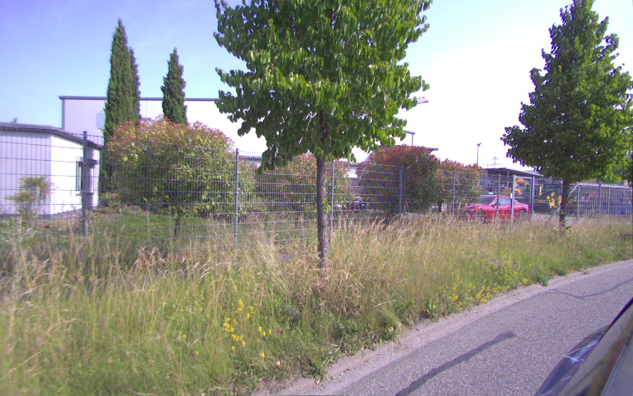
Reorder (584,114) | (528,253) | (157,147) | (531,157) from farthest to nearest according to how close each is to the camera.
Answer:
(531,157) → (584,114) → (528,253) → (157,147)

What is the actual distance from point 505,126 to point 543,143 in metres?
1.11

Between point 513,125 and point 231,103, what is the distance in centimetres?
881

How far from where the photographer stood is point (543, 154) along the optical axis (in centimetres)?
870

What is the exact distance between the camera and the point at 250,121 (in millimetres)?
4231

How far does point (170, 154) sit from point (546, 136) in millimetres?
9703

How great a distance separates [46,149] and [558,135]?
49.1 ft

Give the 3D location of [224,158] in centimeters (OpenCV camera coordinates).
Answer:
(-172, -67, 639)

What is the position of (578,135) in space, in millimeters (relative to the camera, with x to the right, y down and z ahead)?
(6491, -1367, 7982)

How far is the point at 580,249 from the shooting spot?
683cm

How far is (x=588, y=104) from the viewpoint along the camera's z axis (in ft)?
25.4

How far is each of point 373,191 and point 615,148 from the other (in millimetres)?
6000

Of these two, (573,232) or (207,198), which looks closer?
(207,198)

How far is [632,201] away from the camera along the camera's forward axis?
15994mm

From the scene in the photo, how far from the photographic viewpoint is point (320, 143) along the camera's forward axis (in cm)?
416

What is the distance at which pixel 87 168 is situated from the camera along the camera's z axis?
4.96 m

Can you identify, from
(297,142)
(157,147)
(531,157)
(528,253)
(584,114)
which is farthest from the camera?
(531,157)

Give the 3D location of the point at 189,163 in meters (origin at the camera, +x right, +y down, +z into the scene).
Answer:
(-2.33, -0.56, 6.21)

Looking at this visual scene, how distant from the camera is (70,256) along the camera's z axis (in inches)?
208

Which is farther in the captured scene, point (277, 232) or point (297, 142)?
point (277, 232)

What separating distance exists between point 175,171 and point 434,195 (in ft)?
24.9

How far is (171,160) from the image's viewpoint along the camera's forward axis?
6068 mm

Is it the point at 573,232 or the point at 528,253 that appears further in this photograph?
the point at 573,232
